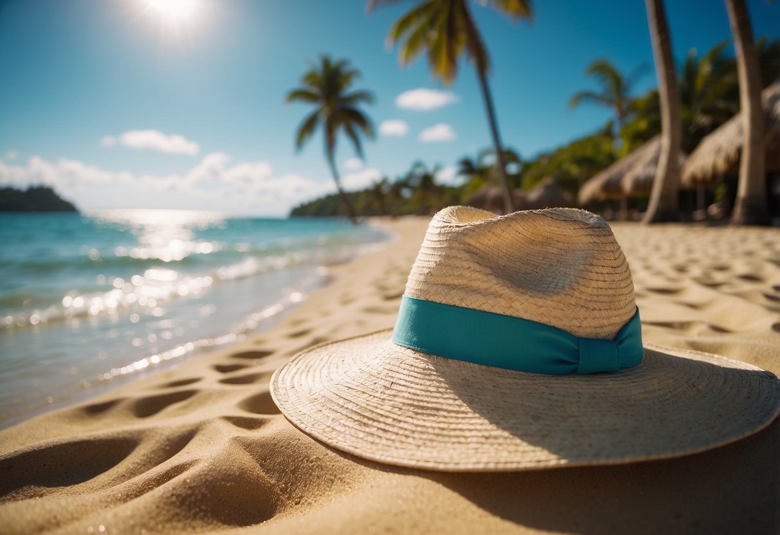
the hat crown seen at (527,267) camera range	37 centimeters
